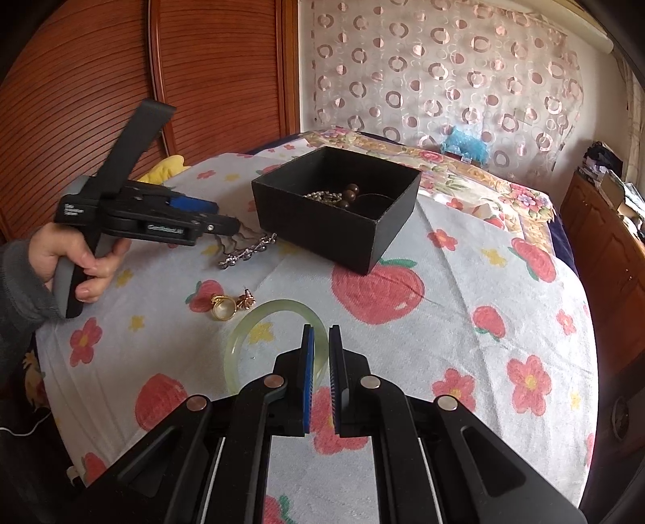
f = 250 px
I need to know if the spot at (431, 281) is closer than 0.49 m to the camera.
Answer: yes
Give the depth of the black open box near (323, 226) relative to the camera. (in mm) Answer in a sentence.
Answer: The black open box near (323, 226) has a depth from the camera of 196 mm.
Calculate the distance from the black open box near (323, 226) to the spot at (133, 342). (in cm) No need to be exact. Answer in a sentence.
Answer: The black open box near (323, 226) and the spot at (133, 342) are 19 cm apart.
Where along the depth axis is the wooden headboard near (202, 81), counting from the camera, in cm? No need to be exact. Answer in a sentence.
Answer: The distance from the camera to the wooden headboard near (202, 81) is 66 cm.
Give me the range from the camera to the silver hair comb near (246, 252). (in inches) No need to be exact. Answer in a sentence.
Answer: Looking through the camera, the silver hair comb near (246, 252) is about 9 in away.
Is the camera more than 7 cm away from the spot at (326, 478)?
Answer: yes
